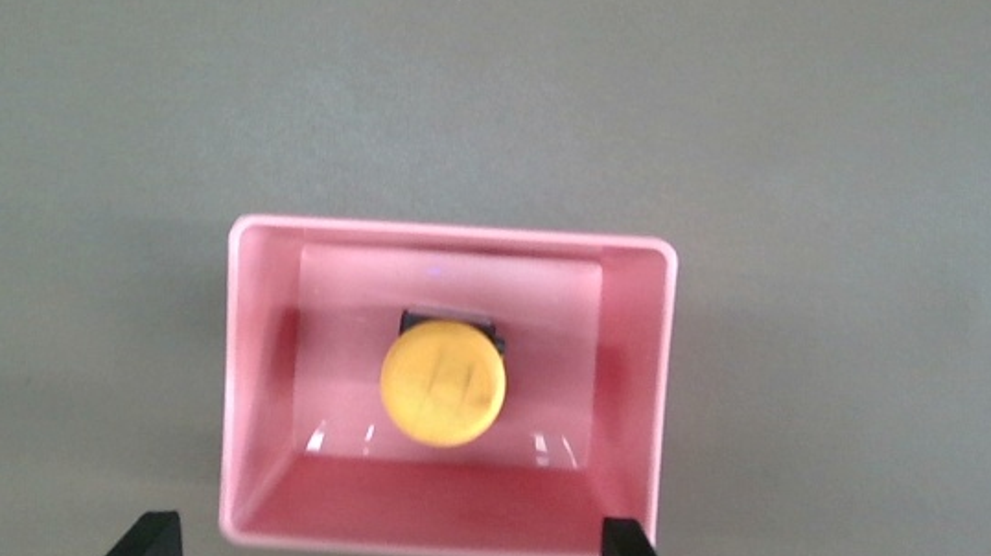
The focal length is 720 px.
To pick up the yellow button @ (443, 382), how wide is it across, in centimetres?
3.9 centimetres
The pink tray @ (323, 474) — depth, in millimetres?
287 millimetres
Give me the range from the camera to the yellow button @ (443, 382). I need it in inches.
8.8 inches
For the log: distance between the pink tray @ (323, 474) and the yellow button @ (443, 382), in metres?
0.093 metres
